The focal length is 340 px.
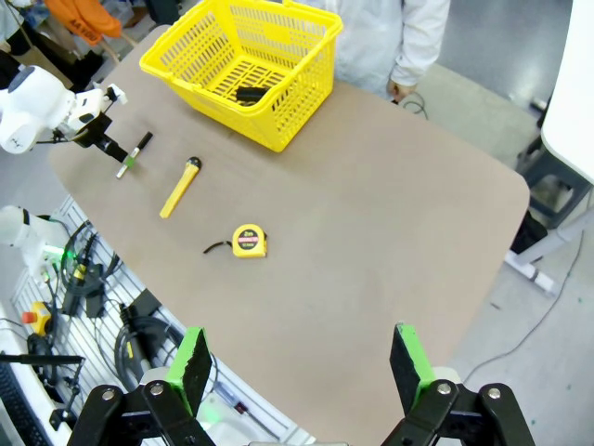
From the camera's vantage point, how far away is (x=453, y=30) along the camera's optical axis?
1805mm

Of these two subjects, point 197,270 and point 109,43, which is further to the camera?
point 109,43

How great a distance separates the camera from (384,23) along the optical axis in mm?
660

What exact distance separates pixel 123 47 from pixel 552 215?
329.2 centimetres

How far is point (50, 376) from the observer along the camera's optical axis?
750 mm

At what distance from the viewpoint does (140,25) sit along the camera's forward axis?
97.19 inches

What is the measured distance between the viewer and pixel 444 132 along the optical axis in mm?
600

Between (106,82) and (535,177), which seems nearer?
(106,82)

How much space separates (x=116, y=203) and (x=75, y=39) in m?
2.547

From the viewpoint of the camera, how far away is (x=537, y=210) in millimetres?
1294

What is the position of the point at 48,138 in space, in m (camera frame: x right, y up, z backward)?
(-2.115, 0.782, -2.258)

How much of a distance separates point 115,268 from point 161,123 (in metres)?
0.396

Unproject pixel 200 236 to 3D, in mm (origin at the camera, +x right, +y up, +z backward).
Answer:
(-185, -11, -637)

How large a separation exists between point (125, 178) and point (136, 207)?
0.096 meters

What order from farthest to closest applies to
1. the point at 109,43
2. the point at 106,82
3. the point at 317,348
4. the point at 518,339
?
the point at 109,43
the point at 518,339
the point at 106,82
the point at 317,348

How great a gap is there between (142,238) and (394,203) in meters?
0.511

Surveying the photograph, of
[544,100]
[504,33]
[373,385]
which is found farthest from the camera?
[504,33]

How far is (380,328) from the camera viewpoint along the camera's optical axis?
0.518m

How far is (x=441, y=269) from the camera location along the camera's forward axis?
0.526 m

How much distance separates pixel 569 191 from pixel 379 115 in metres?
1.420

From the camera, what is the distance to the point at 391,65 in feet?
2.592

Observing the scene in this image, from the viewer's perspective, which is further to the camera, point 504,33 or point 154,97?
point 504,33

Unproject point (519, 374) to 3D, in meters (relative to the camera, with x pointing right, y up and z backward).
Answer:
(0.993, -0.643, -1.183)
